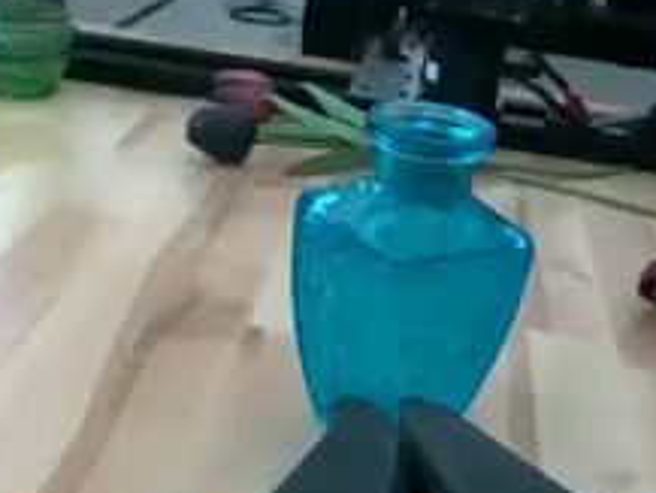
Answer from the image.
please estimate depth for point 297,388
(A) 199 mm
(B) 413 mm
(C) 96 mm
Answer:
B
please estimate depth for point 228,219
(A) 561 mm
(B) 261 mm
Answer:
A
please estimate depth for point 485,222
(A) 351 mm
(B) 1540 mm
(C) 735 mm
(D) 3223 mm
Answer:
A
